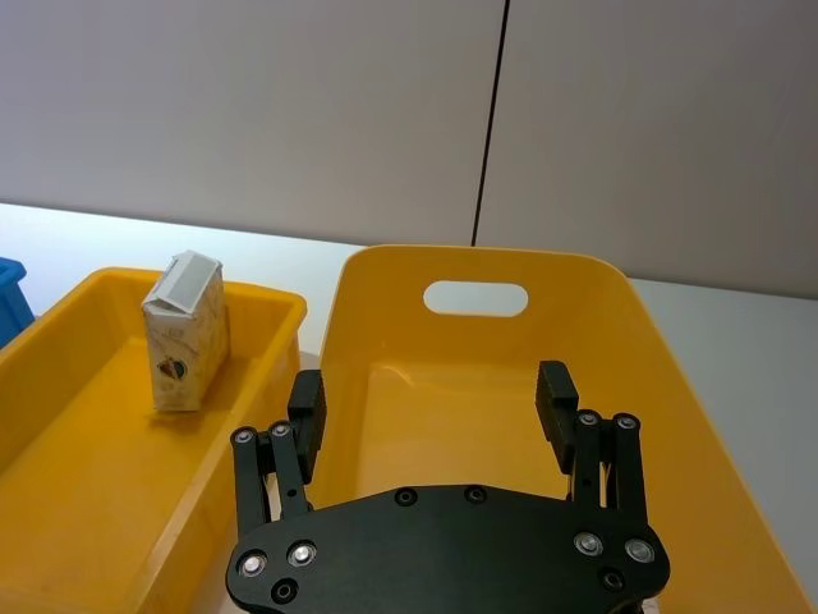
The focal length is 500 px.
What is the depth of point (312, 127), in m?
0.458
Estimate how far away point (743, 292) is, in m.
0.492
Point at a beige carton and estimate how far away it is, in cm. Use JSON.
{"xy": [183, 310], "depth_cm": 30.5}
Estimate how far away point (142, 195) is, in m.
0.545
